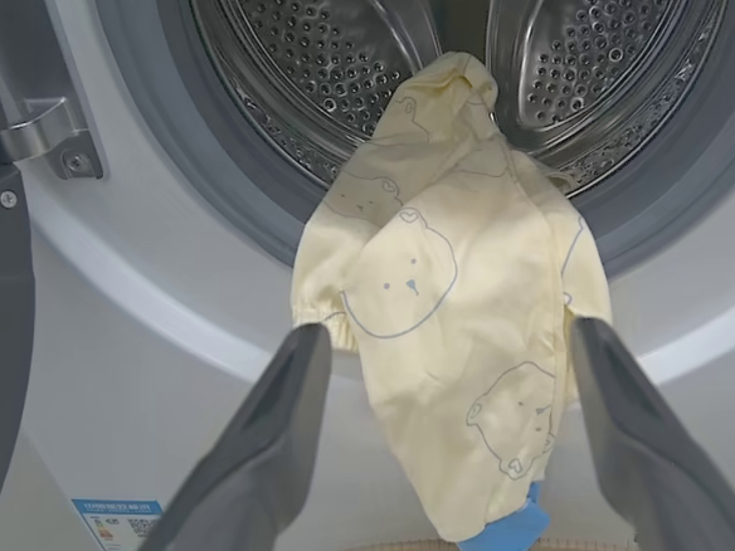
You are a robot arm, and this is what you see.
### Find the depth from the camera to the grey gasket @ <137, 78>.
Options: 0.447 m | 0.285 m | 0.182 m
0.285 m

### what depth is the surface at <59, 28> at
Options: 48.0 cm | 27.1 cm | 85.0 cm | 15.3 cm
27.1 cm

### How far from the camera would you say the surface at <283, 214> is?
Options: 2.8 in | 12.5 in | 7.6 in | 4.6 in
12.5 in

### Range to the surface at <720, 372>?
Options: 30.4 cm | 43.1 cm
30.4 cm

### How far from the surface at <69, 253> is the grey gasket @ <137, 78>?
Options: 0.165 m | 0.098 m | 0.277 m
0.098 m

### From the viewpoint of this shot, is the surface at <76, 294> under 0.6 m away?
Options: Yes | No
Yes

